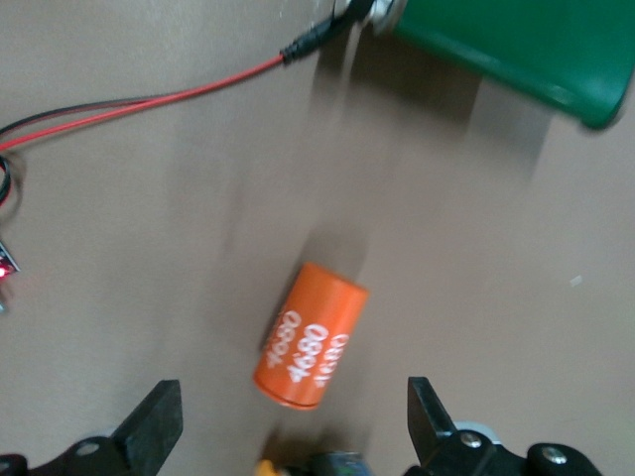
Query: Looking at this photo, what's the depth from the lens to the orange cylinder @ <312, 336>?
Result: 22.2 cm.
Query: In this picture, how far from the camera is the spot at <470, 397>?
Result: 31.8 cm.
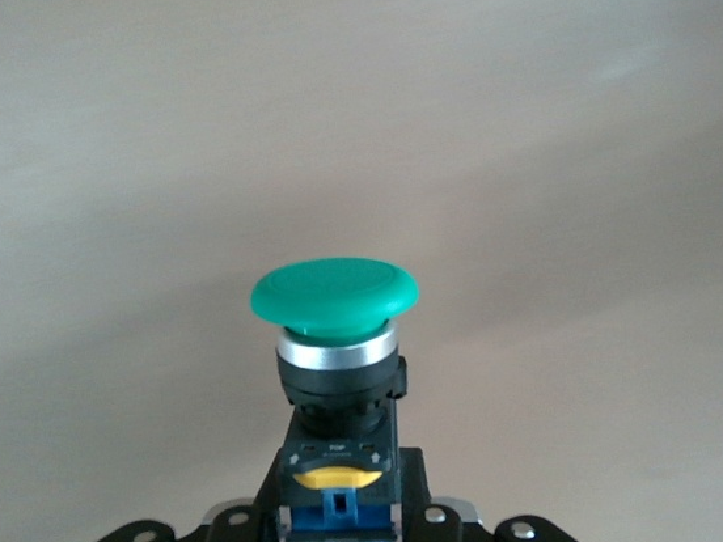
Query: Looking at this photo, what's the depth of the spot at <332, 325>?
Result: 10.8 cm.
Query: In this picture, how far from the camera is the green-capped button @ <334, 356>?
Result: 10.9 cm.
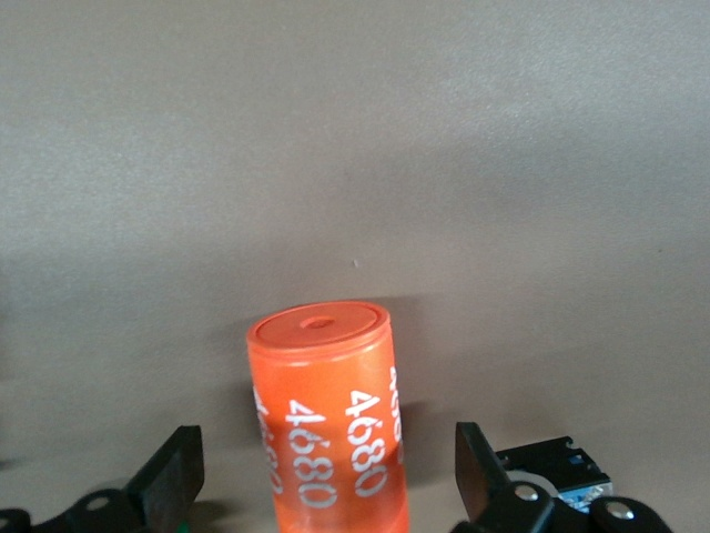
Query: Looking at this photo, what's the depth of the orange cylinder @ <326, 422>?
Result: 12.3 cm.
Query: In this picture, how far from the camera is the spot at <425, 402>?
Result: 17.0 cm.
